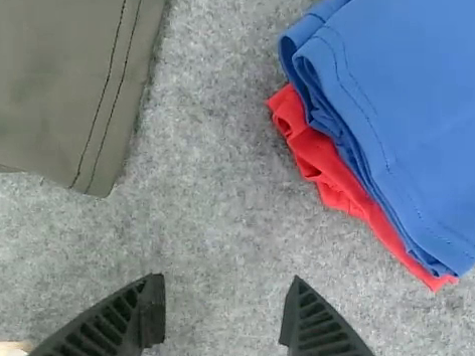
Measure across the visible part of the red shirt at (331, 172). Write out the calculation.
Actual span: about 13.9 cm
Opposite edges: (269, 98), (431, 290)
Apparent span = sqrt((431 - 269)^2 + (290 - 98)^2) = 251 px
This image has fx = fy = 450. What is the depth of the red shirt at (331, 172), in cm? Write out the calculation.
Depth = focal length * actual span / apparent span = 450 * 13.9 / 251 = 24.9 cm
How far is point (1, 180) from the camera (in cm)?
22.6
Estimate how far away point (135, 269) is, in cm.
24.3
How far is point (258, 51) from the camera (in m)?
0.239
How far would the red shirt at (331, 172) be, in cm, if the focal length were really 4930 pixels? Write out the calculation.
Depth = focal length * actual span / apparent span = 4930 * 13.9 / 251 = 273.0 cm
